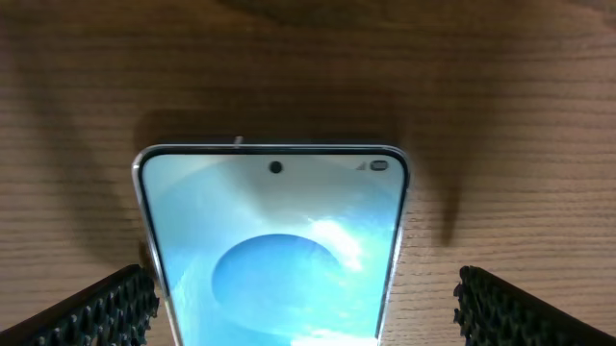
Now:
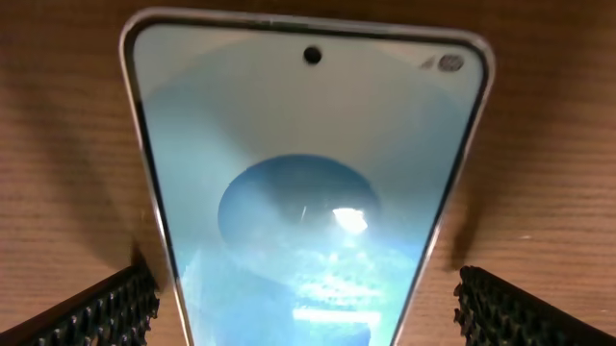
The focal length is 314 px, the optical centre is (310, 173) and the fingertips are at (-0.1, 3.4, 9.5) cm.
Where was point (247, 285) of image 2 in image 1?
[240, 337]
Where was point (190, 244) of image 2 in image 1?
[189, 304]
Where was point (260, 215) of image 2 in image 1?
[247, 281]
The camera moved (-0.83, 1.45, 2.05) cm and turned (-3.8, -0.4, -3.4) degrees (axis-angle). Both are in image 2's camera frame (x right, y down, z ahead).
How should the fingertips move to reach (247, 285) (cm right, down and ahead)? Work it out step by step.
Match in image 1: (240, 337)
Lens distortion: small
Without the rotation = (240, 337) rotated by (3.8, 0.4, 3.4) degrees = (236, 307)
Shift in y = 307 - 285 = 22 px
Pixels from centre = 307 - 173 = 134 px
Depth = (focal length · move down - pixels from centre · move ahead) / shift = (314 · 1.45 - 134 · 2.05) / 22 = (455.3 - 274.7) / 22 = 180.6 / 22 = 8.2 cm
Right of the camera = (x - centre x) · depth / focal length = (247 - 310) · 8.2 / 314 = -1.6 cm
Down from the camera = (y - centre y) · depth / focal length = (285 - 173) · 8.2 / 314 = 2.9 cm
From the fingertips = (right, down, depth) - fingertips = (-1.6, 2.9, 8.2) - (-0.1, 3.4, 9.5) = (-1.5, -0.5, -1.3) cm
Is that point where the fingertips would close? yes
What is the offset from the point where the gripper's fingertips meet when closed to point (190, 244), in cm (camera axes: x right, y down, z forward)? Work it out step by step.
Match in image 1: (189, 304)
Lens distortion: small
Without the rotation = (189, 304) rotated by (3.8, 0.4, 3.4) degrees = (188, 273)
Shift in y = 273 - 244 = 29 px
Pixels from centre = 273 - 173 = 100 px
Depth = (focal length · move down - pixels from centre · move ahead) / shift = (314 · 1.45 - 100 · 2.05) / 29 = (455.3 - 205) / 29 = 250.3 / 29 = 8.6 cm
Right of the camera = (x - centre x) · depth / focal length = (190 - 310) · 8.6 / 314 = -3.3 cm
Down from the camera = (y - centre y) · depth / focal length = (244 - 173) · 8.6 / 314 = 1.9 cm
From the fingertips = (right, down, depth) - fingertips = (-3.3, 1.9, 8.6) - (-0.1, 3.4, 9.5) = (-3.2, -1.5, -0.9) cm
Is that point where the fingertips would close? maybe
